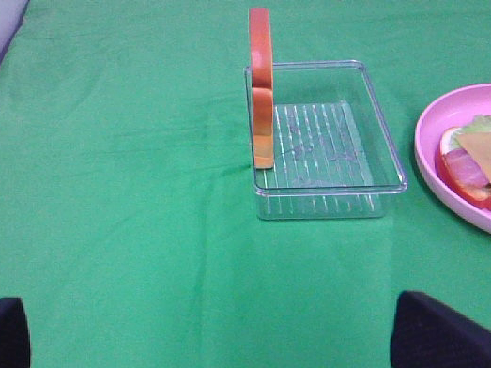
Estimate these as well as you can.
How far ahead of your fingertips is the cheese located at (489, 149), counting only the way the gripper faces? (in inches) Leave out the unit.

13.0

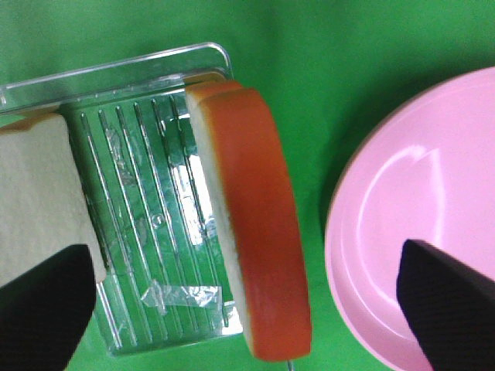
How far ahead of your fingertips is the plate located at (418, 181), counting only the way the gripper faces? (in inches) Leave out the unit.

4.9

